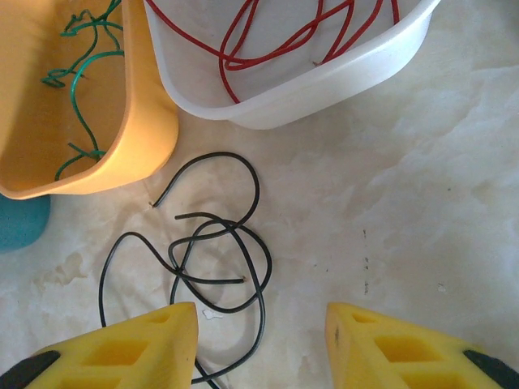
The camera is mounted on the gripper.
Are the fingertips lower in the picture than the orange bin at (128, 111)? yes
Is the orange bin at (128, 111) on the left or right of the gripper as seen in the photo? left
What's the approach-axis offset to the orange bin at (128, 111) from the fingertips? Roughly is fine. about 0.13 metres
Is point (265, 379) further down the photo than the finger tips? yes
